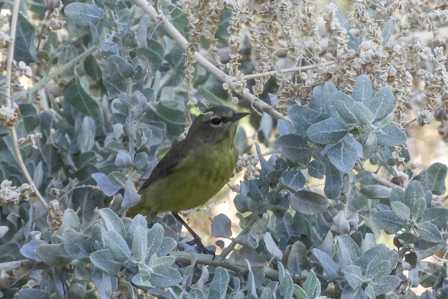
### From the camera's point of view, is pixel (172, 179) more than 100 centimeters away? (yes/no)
no

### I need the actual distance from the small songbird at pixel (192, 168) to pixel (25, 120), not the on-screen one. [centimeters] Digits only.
11.6

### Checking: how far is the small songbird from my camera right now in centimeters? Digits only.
46.3

